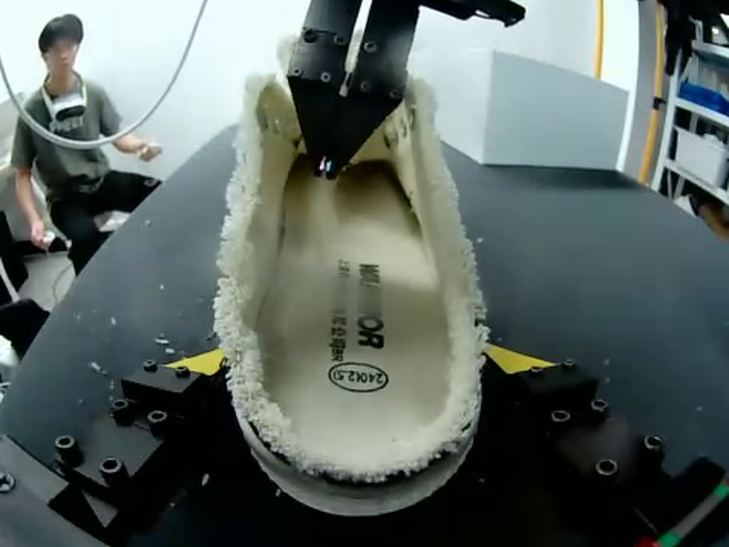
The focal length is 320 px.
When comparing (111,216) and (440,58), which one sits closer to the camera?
(440,58)

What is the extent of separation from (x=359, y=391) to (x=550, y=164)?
42.6 cm

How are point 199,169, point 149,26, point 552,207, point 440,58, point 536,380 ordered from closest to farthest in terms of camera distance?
point 536,380 → point 552,207 → point 199,169 → point 440,58 → point 149,26

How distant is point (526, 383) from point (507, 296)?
0.327 feet

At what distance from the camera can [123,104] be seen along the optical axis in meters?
1.133

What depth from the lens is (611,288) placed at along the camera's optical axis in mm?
164

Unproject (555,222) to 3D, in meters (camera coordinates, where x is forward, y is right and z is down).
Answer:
(0.237, 0.161, -0.038)

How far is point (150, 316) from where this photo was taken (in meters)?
0.142

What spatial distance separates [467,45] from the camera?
1.242 metres

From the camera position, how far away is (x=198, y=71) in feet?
3.748

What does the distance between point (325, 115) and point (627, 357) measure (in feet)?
0.591

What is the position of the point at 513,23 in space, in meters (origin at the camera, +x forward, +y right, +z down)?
(0.109, 0.074, -0.118)

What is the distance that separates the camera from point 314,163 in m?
0.115

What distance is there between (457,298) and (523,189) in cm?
26.4

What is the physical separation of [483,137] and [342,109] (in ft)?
0.974

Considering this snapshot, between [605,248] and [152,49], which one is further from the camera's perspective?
[152,49]

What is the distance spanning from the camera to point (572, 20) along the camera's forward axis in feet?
3.680

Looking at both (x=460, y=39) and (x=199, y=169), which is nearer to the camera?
(x=199, y=169)

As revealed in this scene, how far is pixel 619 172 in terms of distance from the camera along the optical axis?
0.397m

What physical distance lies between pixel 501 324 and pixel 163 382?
0.142 metres

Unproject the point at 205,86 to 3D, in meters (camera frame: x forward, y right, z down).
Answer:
(1.195, -0.749, -0.850)

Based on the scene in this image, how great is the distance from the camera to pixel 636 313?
0.143m

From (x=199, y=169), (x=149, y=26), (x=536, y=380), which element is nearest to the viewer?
(x=536, y=380)
